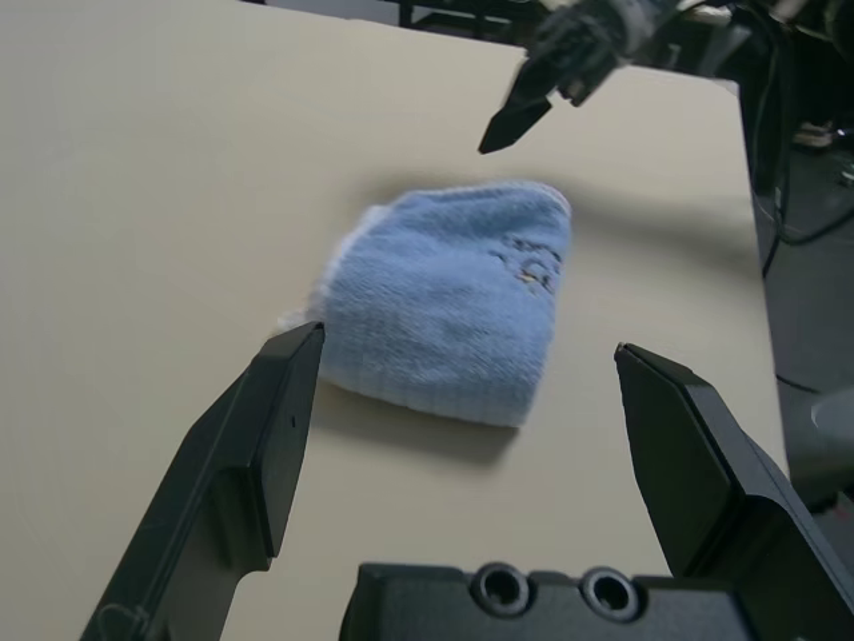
I'd like to know the width of the towel.
a) 21.8cm b) 12.4cm
b
So how far away from us is the towel in this picture?
a) 27.6cm b) 113.2cm c) 55.9cm d) 13.6cm
a
